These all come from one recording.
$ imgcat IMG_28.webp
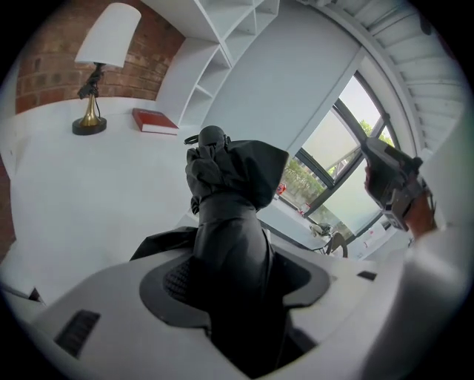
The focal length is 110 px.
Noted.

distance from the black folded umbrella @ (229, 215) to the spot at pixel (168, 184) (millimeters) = 245
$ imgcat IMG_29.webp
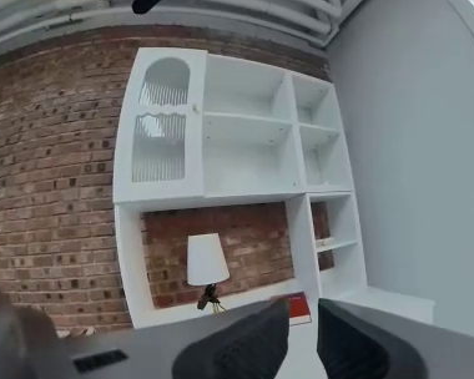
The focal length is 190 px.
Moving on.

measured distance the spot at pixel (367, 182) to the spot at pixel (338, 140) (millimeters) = 382
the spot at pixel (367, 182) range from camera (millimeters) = 1015
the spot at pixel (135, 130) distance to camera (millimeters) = 684
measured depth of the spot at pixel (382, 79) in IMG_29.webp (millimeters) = 866
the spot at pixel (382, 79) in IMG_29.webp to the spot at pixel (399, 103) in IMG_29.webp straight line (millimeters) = 237
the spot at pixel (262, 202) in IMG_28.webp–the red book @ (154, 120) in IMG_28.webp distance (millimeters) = 583
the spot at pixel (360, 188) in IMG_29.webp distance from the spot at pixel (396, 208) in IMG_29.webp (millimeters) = 309
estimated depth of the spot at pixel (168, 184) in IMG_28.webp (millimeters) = 259
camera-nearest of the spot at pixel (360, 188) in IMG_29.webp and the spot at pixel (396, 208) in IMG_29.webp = spot at pixel (396, 208) in IMG_29.webp
